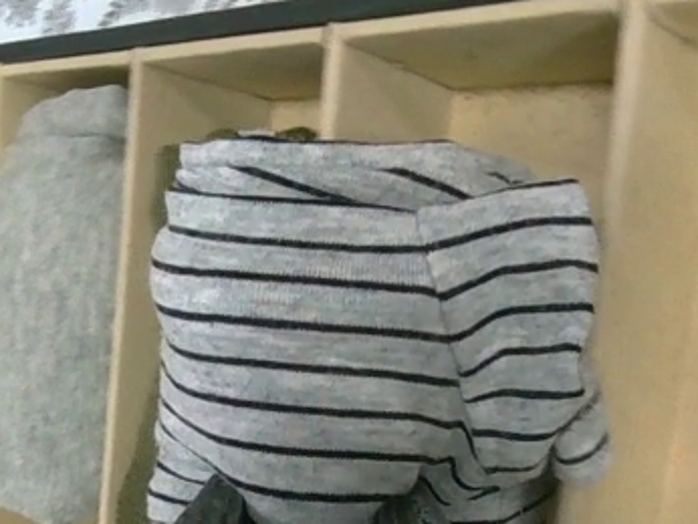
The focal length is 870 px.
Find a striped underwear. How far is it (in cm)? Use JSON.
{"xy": [374, 269], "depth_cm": 11.5}
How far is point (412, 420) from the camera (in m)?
0.117
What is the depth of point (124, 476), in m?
0.208
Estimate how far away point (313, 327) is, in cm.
11.5
